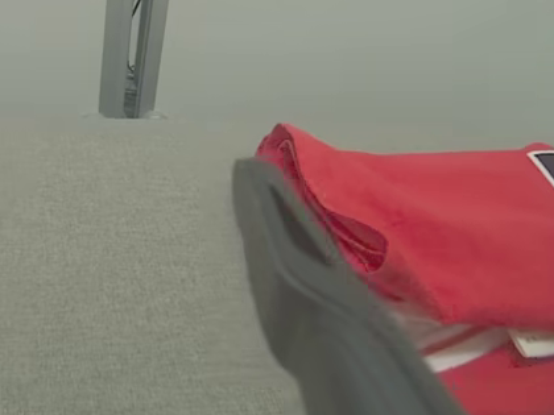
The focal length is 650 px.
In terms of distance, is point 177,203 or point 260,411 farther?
point 177,203

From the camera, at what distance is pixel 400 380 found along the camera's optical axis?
75 mm

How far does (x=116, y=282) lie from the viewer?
11.80 inches

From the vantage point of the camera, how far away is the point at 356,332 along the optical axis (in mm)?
80

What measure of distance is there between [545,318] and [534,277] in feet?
0.060

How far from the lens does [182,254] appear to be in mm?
328

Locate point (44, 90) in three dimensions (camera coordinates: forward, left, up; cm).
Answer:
(71.3, 26.6, 13.5)

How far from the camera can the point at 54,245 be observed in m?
0.314

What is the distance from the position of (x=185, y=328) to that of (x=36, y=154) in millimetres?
179

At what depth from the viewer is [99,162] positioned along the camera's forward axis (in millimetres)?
402

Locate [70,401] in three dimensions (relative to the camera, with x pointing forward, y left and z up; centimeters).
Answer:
(24.1, 7.7, -7.4)

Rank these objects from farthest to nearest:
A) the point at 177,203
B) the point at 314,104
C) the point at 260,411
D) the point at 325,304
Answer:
the point at 314,104 > the point at 177,203 > the point at 260,411 > the point at 325,304

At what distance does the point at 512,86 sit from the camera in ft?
3.007

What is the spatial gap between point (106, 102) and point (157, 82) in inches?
2.67

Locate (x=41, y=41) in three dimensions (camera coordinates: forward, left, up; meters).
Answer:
(0.681, 0.259, 0.185)

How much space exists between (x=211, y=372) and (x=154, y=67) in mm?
549

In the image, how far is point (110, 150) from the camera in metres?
0.420

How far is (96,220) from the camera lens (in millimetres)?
340

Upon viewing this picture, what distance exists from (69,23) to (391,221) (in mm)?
506

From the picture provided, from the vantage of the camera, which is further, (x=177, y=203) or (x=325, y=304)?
(x=177, y=203)

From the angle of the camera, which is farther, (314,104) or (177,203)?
(314,104)

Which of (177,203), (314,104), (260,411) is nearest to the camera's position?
(260,411)

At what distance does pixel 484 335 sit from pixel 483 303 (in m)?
0.020
